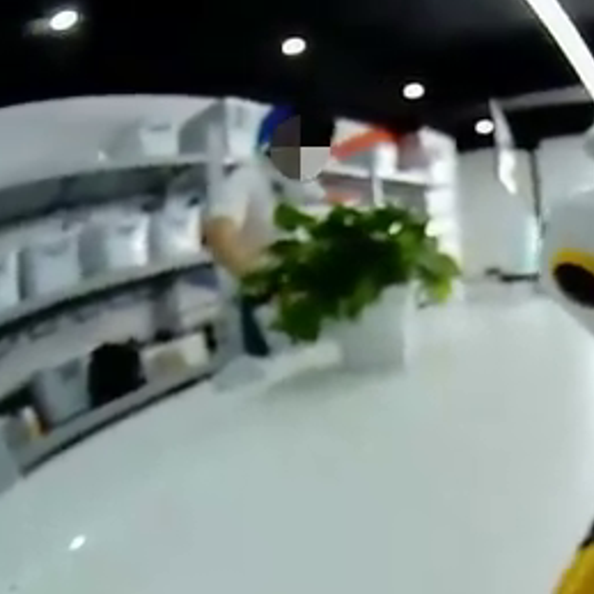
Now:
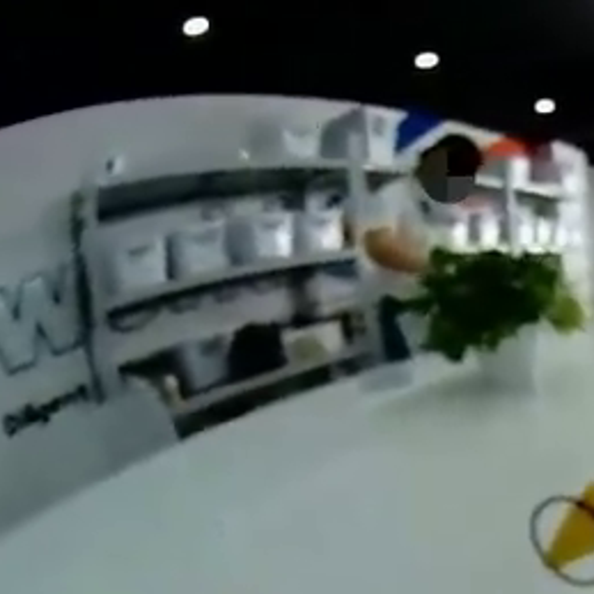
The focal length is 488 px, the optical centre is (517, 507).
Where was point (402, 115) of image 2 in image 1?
[267, 109]
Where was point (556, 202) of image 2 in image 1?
[424, 191]
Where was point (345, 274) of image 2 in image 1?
[206, 280]
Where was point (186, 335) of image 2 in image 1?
[44, 363]
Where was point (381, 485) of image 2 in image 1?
[206, 501]
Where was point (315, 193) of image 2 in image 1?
[175, 197]
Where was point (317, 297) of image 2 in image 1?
[178, 307]
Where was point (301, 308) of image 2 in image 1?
[163, 322]
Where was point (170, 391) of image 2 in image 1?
[28, 425]
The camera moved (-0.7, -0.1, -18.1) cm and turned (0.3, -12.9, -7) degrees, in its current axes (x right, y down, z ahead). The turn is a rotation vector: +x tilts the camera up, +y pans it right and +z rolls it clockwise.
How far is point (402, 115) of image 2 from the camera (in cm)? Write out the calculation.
Same point in image 1: (267, 109)
Lens distortion: too large to triangulate
Depth ≈ 257.9 cm
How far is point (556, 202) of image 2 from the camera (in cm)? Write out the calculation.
Same point in image 1: (424, 191)
Lens distortion: too large to triangulate
Depth ≈ 383.8 cm
